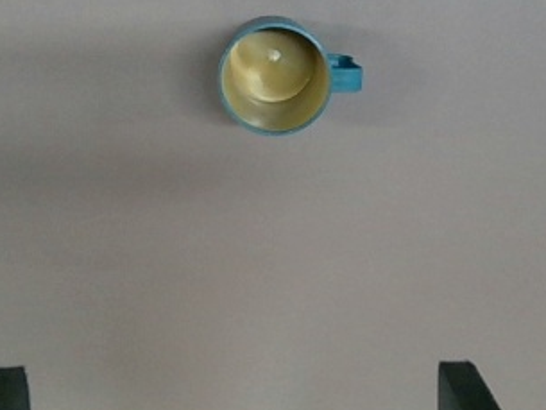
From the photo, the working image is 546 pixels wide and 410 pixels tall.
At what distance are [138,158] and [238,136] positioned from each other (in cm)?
9.0

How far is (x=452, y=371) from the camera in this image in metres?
0.151

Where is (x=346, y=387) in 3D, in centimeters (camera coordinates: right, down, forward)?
(7.1, 17.4, 68.9)

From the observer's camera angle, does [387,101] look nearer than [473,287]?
Yes

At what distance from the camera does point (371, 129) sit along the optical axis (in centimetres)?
59.7

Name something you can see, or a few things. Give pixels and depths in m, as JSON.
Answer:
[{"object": "cup", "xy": [276, 76], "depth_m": 0.567}]

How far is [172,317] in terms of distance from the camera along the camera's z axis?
0.662 metres

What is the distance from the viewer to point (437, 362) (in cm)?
67.9

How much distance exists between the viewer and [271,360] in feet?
2.224

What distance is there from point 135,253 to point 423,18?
12.88 inches

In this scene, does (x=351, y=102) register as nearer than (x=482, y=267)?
Yes

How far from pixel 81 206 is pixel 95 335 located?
12.9 centimetres

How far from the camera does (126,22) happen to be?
1.847 feet

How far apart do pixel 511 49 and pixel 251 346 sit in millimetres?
358

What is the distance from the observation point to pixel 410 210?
2.046 ft

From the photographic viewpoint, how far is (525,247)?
0.637 meters

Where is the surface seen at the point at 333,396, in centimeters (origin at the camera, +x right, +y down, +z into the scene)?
(5.9, 18.3, 69.3)
